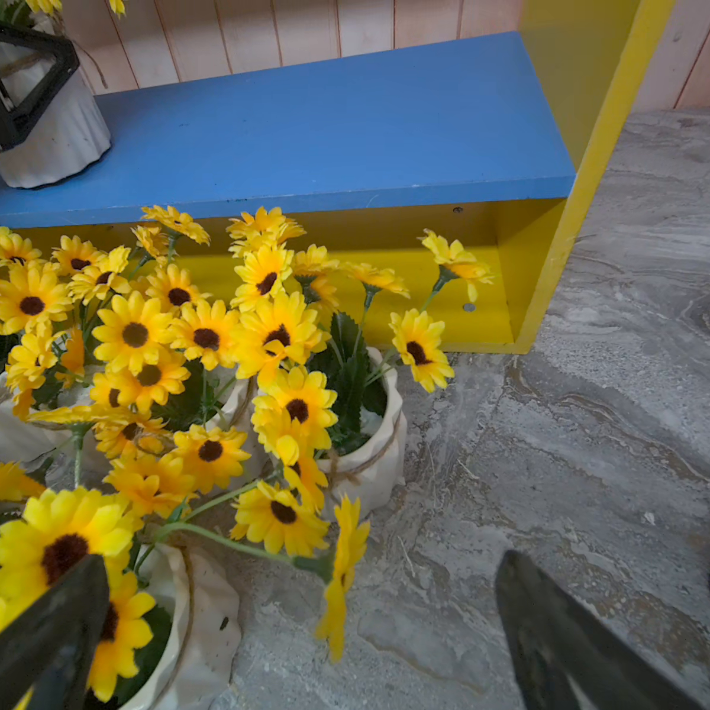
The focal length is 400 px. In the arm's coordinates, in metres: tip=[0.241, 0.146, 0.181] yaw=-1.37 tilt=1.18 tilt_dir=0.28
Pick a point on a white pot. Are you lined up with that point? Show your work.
White pot: pixel (55, 147)
Where the gripper would land if lowered vertically: (324, 597)
Offset right in the picture ≈ -0.199 m
Offset up in the picture ≈ 0.289 m
Picture right, in the arm's axes = (cos(yaw), sin(yaw)) = (cos(-1.37), sin(-1.37)) = (0.199, -0.980)
Picture up, in the arm's axes = (-sin(yaw), cos(yaw)) = (0.980, 0.199)
Move = offset right · picture right + offset up · picture up = -0.199 · (0.199, -0.980) + 0.289 · (0.980, 0.199) = (0.244, 0.253) m
New position = tip + move = (0.241, 0.146) + (0.244, 0.253) = (0.485, 0.399) m
Distance to move = √(0.244² + 0.253²) = 0.351 m
Lined up (within 0.02 m)? 0.351 ≥ 0.02, so no
